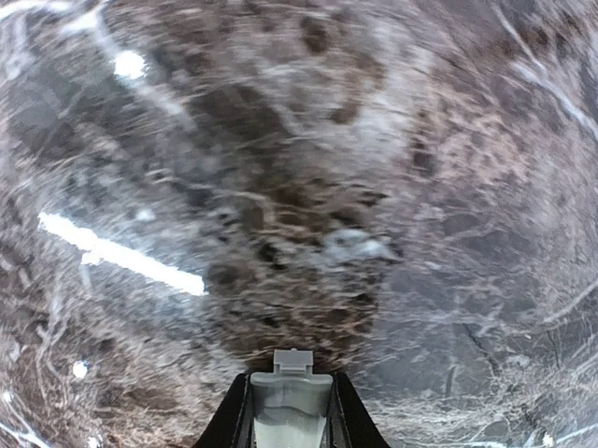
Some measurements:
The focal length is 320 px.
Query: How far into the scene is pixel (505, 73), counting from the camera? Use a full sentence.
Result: From the viewpoint of this photo, pixel (505, 73) is 6.7 centimeters away.
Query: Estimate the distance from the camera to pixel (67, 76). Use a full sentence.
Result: The estimated depth of pixel (67, 76) from the camera is 6.7 centimeters.
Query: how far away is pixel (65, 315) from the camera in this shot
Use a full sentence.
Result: Pixel (65, 315) lies at roughly 9.0 centimeters from the camera.
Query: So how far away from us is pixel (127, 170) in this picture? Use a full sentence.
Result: The photo places pixel (127, 170) at a depth of 7.5 centimeters.
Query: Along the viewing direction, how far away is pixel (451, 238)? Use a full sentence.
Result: The z-distance from the camera to pixel (451, 238) is 8.1 centimeters.
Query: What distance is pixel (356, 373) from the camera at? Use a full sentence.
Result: The distance from the camera to pixel (356, 373) is 9.4 centimeters.
